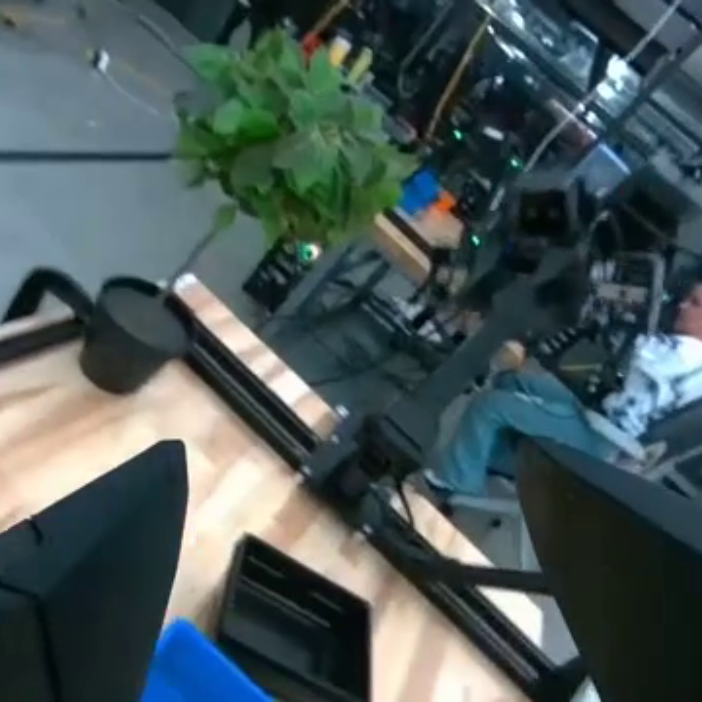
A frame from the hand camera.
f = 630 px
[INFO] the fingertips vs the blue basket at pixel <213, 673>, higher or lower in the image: higher
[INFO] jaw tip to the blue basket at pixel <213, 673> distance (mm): 446
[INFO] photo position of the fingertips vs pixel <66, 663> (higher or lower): higher
